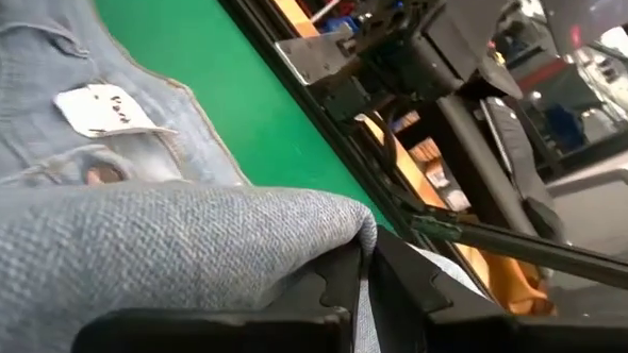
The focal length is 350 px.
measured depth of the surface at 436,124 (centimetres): 60.4
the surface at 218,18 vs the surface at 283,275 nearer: surface at 283,275
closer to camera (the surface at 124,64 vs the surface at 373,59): surface at 124,64
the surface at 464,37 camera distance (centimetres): 27.9
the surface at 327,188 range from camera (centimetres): 31.3
